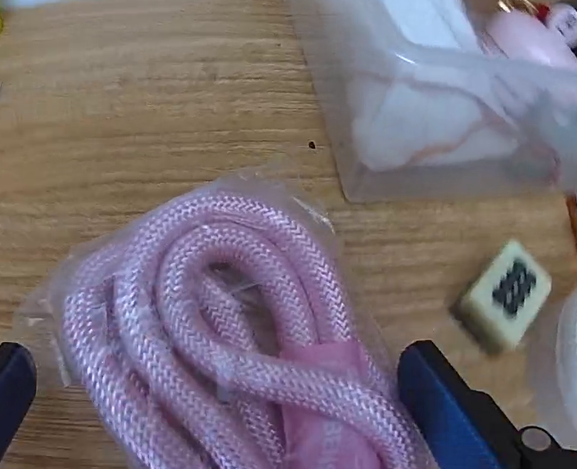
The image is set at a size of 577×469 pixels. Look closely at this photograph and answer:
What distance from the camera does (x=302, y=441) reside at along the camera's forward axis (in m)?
0.09

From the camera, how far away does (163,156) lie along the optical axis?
157 mm

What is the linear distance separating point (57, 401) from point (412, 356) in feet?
0.33

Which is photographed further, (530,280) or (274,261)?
(530,280)

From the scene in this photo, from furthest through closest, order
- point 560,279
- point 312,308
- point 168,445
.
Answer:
1. point 560,279
2. point 312,308
3. point 168,445

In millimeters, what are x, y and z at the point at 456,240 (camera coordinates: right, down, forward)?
(65, 2, 161)

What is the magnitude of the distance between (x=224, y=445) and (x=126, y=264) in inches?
2.02

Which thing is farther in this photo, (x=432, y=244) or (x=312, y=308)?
(x=432, y=244)

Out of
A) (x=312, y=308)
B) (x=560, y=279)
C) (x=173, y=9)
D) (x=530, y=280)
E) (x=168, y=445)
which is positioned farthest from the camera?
(x=173, y=9)

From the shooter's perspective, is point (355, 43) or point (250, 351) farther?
point (355, 43)

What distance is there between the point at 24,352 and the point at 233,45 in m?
0.17

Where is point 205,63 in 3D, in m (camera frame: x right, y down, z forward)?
(-0.036, -0.078, 0.187)

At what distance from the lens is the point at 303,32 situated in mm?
191

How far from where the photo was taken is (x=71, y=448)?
103 millimetres

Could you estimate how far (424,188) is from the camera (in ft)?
0.52

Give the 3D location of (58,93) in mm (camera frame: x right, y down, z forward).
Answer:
(-99, -63, 166)

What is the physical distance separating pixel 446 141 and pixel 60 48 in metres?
0.18

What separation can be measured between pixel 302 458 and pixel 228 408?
0.02 metres

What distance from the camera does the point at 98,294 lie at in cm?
10.3

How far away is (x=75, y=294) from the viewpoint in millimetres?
103

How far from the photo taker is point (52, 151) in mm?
151

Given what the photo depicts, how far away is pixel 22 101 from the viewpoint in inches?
6.34
